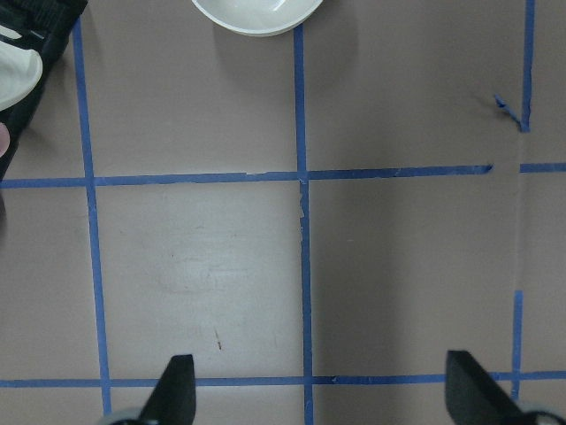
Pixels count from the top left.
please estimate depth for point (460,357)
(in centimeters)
I'd say 13.7 centimeters.
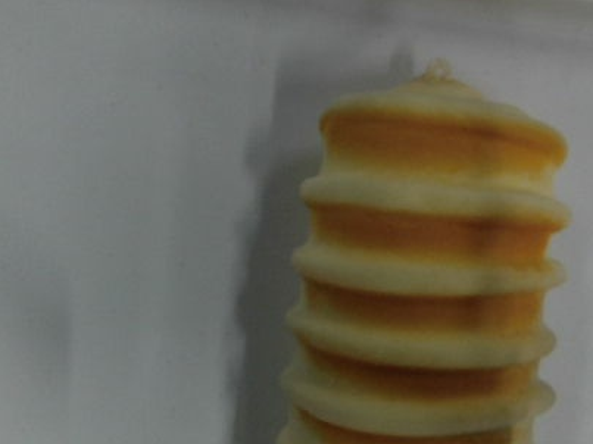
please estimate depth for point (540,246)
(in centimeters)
I'd say 15.3 centimeters.
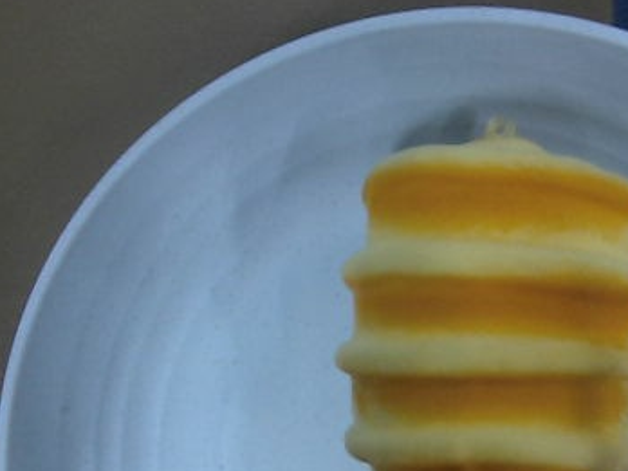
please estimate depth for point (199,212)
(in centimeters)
I'd say 19.2 centimeters.
